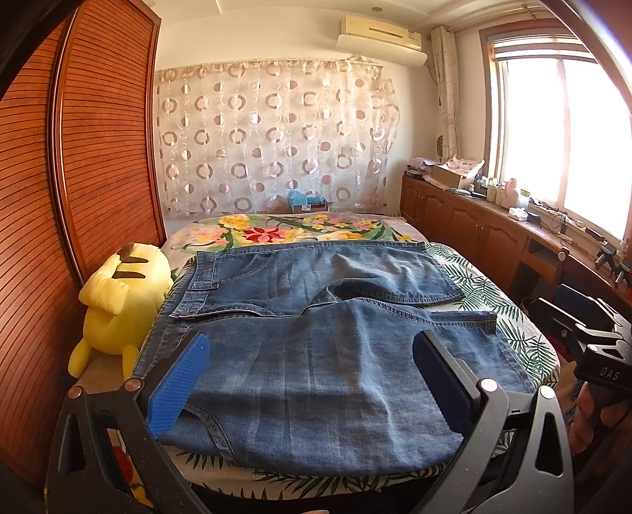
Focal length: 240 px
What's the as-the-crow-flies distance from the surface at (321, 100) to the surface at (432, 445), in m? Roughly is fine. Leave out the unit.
2.4
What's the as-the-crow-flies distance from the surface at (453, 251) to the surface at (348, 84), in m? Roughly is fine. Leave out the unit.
2.0
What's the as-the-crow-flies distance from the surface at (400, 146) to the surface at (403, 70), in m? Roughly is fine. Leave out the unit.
0.9
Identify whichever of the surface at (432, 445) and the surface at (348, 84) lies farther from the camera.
surface at (348, 84)
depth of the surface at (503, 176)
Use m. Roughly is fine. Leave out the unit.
1.5
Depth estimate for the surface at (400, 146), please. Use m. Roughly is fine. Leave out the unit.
2.1
